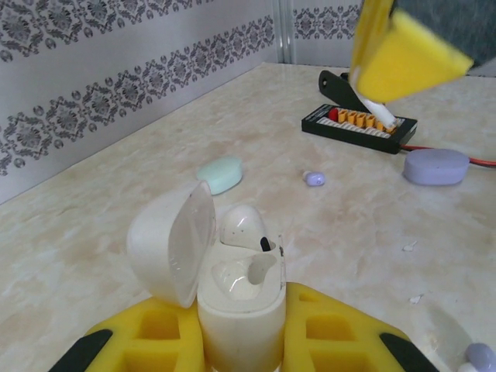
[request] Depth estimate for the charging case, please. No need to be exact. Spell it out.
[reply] sixty-eight millimetres
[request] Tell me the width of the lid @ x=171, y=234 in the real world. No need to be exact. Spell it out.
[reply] twenty-one millimetres
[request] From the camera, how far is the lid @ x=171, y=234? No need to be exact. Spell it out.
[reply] sixty-seven millimetres
